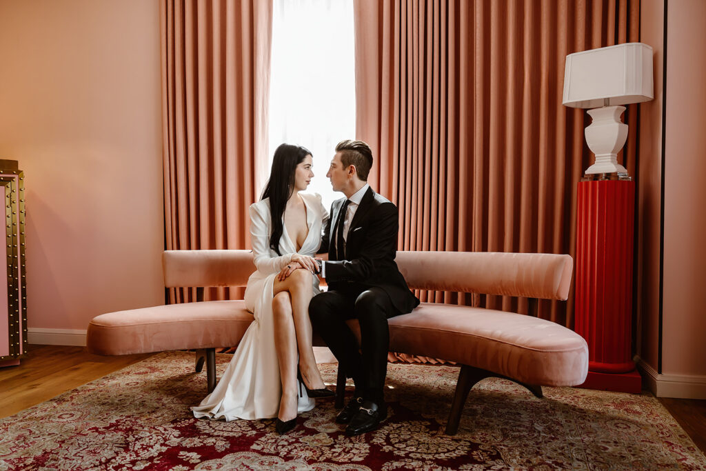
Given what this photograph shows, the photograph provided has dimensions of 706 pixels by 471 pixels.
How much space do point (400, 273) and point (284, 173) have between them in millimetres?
778

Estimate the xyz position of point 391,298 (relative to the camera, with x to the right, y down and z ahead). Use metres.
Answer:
(0.17, 0.28, 2.25)

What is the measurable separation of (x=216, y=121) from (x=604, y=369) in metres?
2.76

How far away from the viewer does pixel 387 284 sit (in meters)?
2.34

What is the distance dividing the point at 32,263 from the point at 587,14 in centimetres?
409

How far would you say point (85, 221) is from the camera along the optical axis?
12.2 feet

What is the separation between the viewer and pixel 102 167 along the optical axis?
370cm

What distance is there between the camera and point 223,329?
7.80ft

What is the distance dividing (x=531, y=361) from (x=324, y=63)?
8.03ft

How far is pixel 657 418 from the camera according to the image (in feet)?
7.16

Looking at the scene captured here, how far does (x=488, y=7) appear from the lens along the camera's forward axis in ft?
10.1

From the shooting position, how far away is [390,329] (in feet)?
7.35

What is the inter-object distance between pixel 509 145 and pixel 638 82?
0.73 metres

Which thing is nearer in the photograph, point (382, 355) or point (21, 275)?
point (382, 355)

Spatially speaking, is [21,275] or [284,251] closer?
[284,251]

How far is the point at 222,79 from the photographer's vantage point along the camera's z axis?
11.5 feet

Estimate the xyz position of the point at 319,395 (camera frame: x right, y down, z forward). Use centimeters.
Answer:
(-13, 64, 205)

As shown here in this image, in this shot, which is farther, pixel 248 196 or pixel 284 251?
pixel 248 196

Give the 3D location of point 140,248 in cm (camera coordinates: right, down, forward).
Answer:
(-151, 9, 367)

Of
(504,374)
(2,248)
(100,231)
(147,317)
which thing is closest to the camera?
(504,374)

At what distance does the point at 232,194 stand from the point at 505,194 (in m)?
1.77

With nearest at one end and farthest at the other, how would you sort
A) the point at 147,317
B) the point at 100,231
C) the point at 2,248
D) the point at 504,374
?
the point at 504,374, the point at 147,317, the point at 2,248, the point at 100,231

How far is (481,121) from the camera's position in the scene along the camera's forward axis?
307 centimetres
